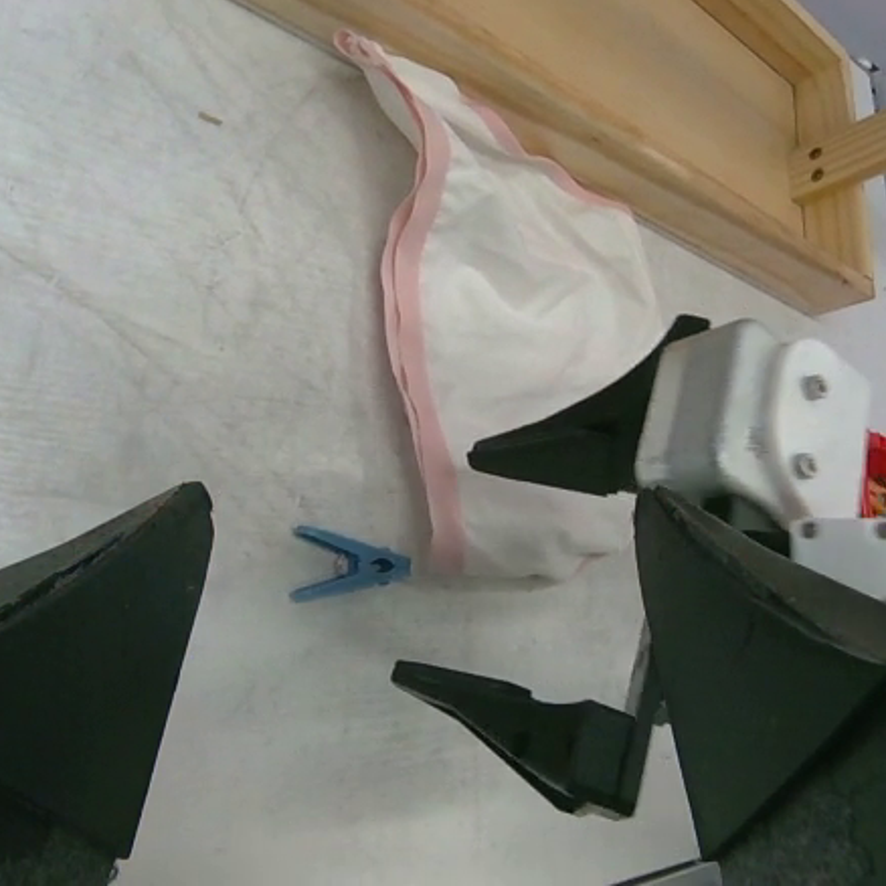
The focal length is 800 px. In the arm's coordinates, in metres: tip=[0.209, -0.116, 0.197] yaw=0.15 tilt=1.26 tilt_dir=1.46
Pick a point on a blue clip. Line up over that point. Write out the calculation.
Blue clip: at (365, 567)
Going straight down, the gripper lands at: (124, 564)
Offset right in the picture ≈ 0.096 m
Offset up in the picture ≈ 0.005 m
Picture right, in the arm's axes = (cos(yaw), sin(yaw)) = (cos(0.15), sin(0.15)) = (0.989, 0.149)
Picture up, in the arm's axes = (-sin(yaw), cos(yaw)) = (-0.149, 0.989)
Move = offset right · picture right + offset up · picture up = 0.096 · (0.989, 0.149) + 0.005 · (-0.149, 0.989) = (0.094, 0.019) m
New position = tip + move = (0.209, -0.116) + (0.094, 0.019) = (0.303, -0.097) m
Distance to move = √(0.094² + 0.019²) = 0.096 m
Already lined up (within 0.02 m)? 0.096 ≥ 0.02, so no
